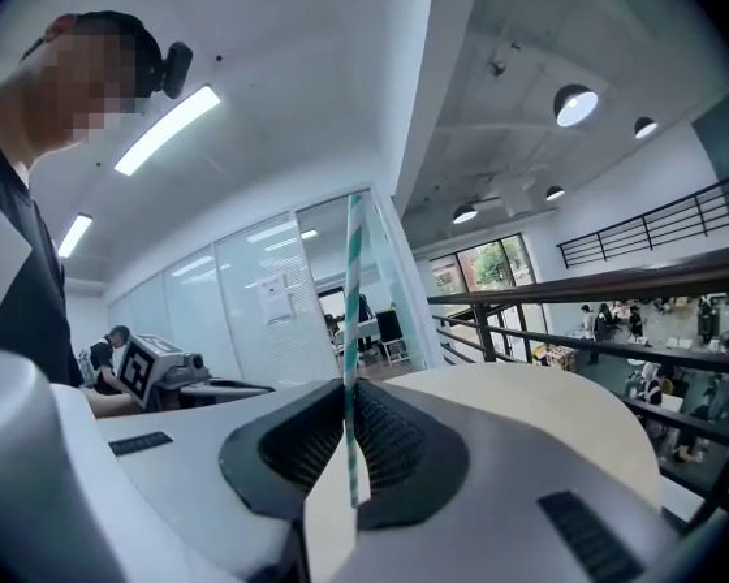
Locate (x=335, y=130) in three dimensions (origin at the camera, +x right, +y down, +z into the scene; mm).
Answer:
(-335, -1966, 1944)

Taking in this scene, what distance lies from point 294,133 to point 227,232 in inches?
59.74

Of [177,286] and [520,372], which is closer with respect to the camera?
[520,372]

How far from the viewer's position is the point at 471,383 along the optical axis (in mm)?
626

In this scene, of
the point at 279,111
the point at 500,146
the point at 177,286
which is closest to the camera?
the point at 279,111

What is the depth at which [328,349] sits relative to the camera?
1917 millimetres

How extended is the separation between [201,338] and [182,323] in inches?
14.97

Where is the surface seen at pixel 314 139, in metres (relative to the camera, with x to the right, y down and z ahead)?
(-0.593, -1.852, 1.955)

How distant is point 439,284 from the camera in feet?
17.197

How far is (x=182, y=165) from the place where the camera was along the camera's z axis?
169.8 cm

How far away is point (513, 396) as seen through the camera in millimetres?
460

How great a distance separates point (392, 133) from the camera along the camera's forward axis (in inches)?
54.22

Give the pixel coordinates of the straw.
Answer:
[353, 307]

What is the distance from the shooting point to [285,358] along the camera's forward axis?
6.292 feet

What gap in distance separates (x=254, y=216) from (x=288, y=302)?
1.097 metres

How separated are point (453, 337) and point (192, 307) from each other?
9.856ft

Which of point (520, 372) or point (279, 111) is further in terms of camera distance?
point (279, 111)

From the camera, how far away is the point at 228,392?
16.9 cm
